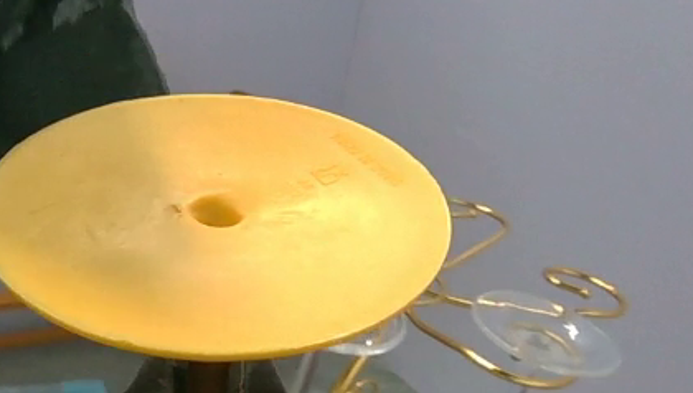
please estimate depth for the point at <251, 294>
About 9.8 cm.

Compare the depth of the point at <70, 339> and the point at <238, 213>; which is closer to the camera?
the point at <238, 213>

What distance separates the point at <61, 362> from the camera?
The depth is 72.5 cm.

What depth would a depth sensor at the camera report for the point at <622, 256>?
About 69.6 cm from the camera.

What distance is the point at <550, 32> from the camera at?
It's 74.5 cm away.

Can you tell how far the point at <223, 265> is from the camera?
It's 10.3 cm away.

Measure the straight-line distance from the point at <238, 213> to the point at <251, 294>.
~2.1 cm

How far apart, point to point, are the point at <223, 265> and the point at <70, 339>?
My estimate is 74.2 cm.

